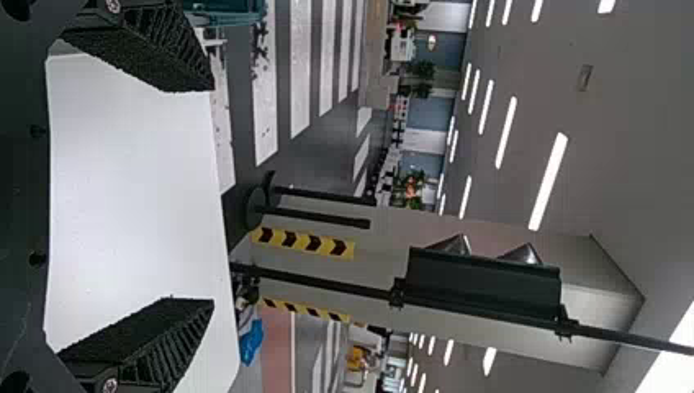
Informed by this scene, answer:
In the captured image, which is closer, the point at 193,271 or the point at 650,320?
the point at 193,271

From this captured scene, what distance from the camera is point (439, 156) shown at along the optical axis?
14601 millimetres

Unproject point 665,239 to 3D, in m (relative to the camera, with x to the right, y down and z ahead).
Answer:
(1.943, 0.275, 2.148)

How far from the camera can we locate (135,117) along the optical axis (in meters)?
0.460

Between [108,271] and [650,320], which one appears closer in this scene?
[108,271]

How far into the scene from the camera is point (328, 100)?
4.364 metres

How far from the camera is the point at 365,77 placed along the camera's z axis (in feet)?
21.297

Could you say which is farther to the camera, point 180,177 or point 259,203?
point 259,203

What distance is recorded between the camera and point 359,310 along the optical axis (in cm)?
277.0

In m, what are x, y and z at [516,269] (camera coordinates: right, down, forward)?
(0.804, 0.354, 1.679)

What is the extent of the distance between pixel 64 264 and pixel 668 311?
110.32 inches

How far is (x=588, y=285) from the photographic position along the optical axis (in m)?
2.329

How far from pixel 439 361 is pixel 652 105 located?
8184 mm

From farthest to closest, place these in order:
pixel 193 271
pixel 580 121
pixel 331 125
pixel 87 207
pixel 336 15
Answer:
pixel 331 125, pixel 336 15, pixel 580 121, pixel 193 271, pixel 87 207

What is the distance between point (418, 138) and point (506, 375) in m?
11.207

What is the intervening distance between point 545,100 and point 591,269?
2730 mm

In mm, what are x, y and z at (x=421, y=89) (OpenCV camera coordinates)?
(2902, -4136, 13864)

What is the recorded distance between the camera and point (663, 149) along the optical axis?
227.5 cm

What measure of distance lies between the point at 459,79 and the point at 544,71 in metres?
9.562

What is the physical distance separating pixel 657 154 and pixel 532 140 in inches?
98.62

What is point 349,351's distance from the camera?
9.521 m

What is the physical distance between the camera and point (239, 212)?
2.467 m

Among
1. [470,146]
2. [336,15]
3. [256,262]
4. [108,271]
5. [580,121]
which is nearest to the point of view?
[108,271]
